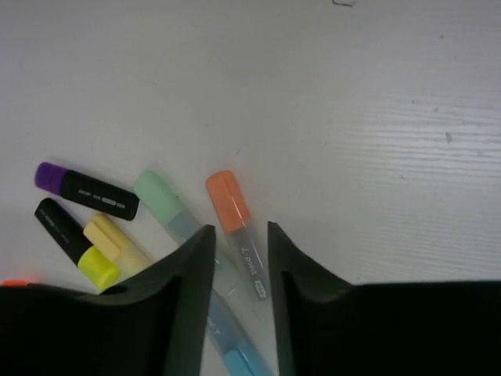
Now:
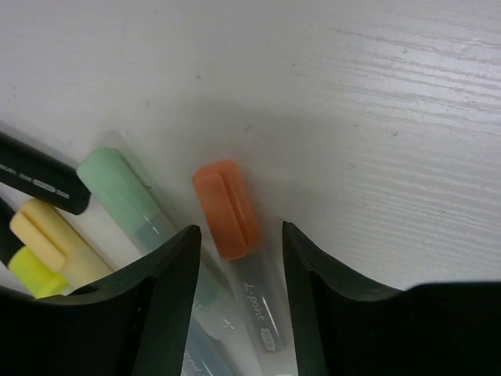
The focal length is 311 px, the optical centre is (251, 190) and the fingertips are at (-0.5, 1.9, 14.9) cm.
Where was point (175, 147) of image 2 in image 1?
[194, 168]
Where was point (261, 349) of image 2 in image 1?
[256, 297]
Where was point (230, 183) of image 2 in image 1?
[229, 184]
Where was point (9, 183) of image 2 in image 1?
[85, 203]
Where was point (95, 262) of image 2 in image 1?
[139, 255]
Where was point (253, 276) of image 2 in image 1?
[247, 242]
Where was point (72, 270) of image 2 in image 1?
[123, 260]
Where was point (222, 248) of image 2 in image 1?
[226, 225]
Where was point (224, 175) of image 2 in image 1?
[225, 179]
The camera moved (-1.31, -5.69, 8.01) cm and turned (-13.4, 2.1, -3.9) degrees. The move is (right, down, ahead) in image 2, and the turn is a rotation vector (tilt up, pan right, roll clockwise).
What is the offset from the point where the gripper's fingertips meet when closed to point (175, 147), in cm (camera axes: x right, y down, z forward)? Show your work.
Same point in image 1: (194, 168)
Lens distortion: small
With the camera's turn undone = (194, 168) rotated by (13.4, -2.1, 3.9) degrees = (183, 87)
Parallax in y = 87 - 147 = -60 px
Pixels from centre = 87 - 190 = -103 px
Depth = (focal length × move down - pixels from centre × move ahead) / parallax = (311 × (-5.69) - (-103) × 8.01) / (-60) = (-1769.59 - (-825.03)) / (-60) = -944.56 / (-60) = 15.7 cm
Right of the camera = (x - centre x) × depth / focal length = (175 - 251) × 15.7 / 311 = -3.8 cm
Down from the camera = (y - centre y) × depth / focal length = (147 - 190) × 15.7 / 311 = -2.2 cm
From the fingertips = (right, down, depth) - fingertips = (-3.8, -2.2, 15.7) - (-0.5, 1.9, 14.9) = (-3.3, -4.1, 0.8) cm
Is that point where the fingertips would close? no
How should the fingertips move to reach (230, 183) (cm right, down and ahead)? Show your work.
Same point in image 1: (229, 184)
Lens distortion: small
With the camera's turn undone = (229, 184) rotated by (13.4, -2.1, 3.9) degrees = (220, 107)
Parallax in y = 107 - 183 = -76 px
Pixels from centre = 107 - 190 = -83 px
Depth = (focal length × move down - pixels from centre × move ahead) / parallax = (311 × (-5.69) - (-83) × 8.01) / (-76) = (-1769.59 - (-664.83)) / (-76) = -1104.76 / (-76) = 14.5 cm
Right of the camera = (x - centre x) × depth / focal length = (230 - 251) × 14.5 / 311 = -1.0 cm
Down from the camera = (y - centre y) × depth / focal length = (183 - 190) × 14.5 / 311 = -0.3 cm
From the fingertips = (right, down, depth) - fingertips = (-1.0, -0.3, 14.5) - (-0.5, 1.9, 14.9) = (-0.5, -2.2, -0.4) cm
Is that point where the fingertips would close? maybe
